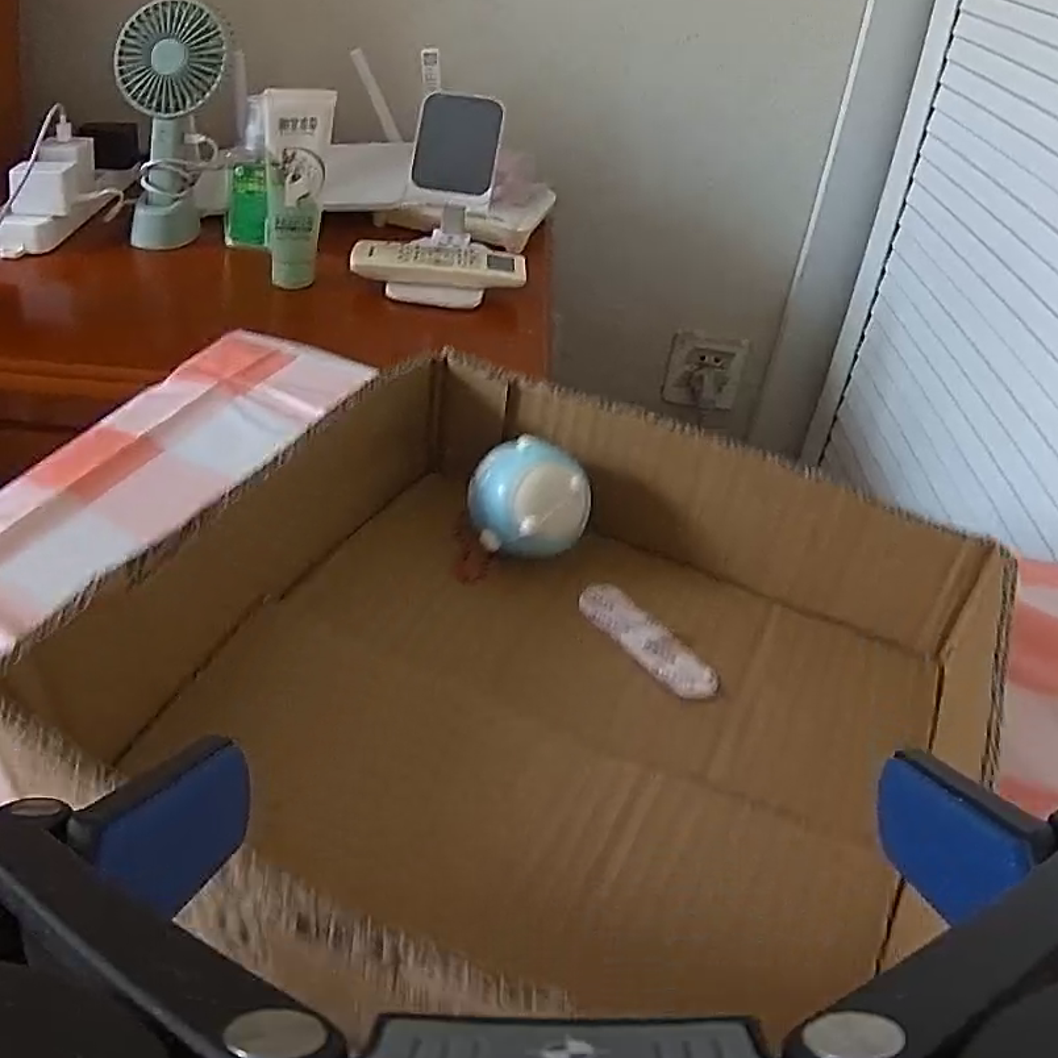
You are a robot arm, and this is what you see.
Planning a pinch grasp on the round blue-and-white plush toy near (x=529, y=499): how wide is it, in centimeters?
I'd say 4.8 cm.

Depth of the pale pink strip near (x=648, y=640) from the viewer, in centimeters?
The depth is 36.7 cm.

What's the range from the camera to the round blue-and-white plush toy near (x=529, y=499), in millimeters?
365 mm.

